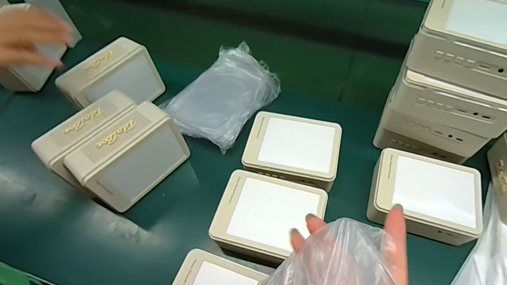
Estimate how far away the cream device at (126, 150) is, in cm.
42.6
